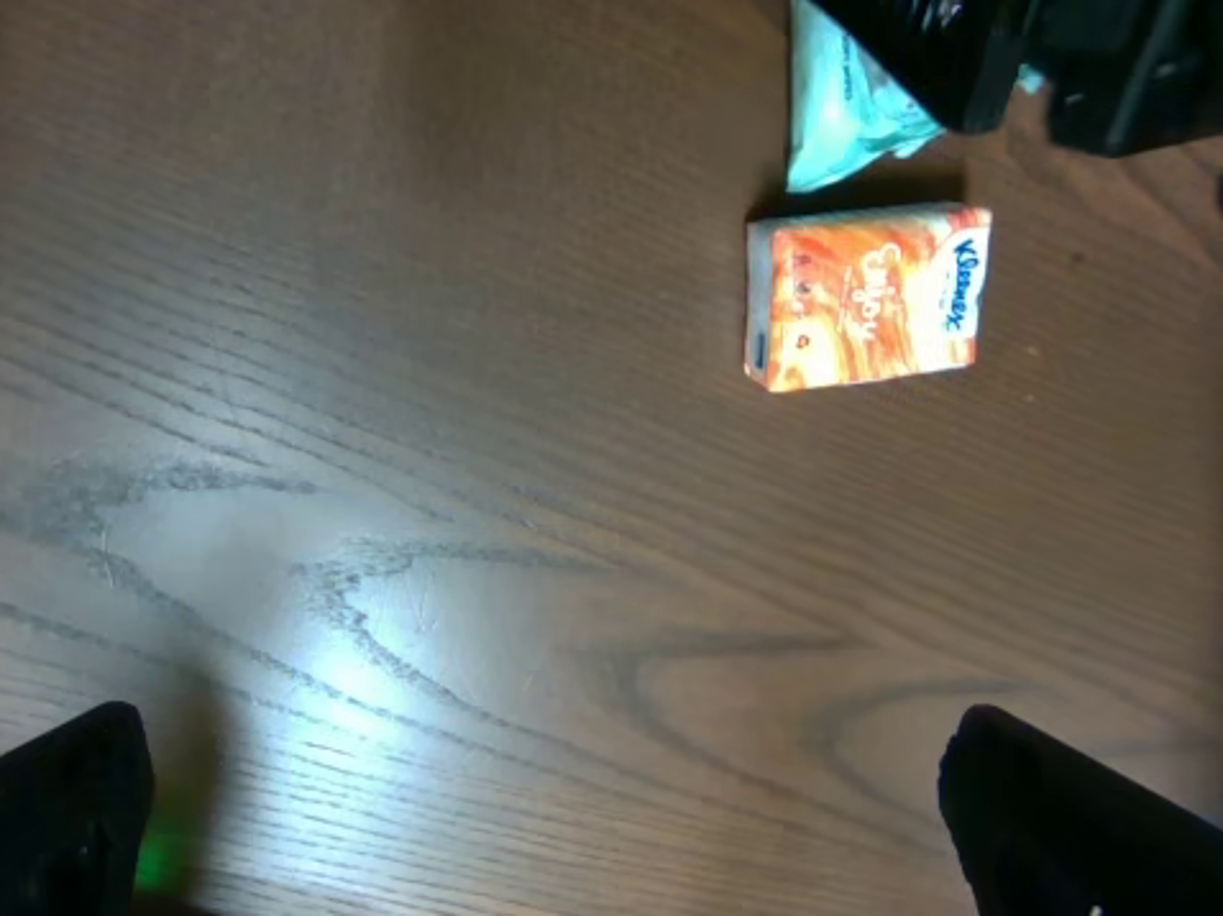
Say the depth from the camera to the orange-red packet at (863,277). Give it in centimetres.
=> about 25.6 cm
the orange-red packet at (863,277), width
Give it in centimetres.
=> about 5.4 cm
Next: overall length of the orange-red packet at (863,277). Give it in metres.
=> about 0.077 m
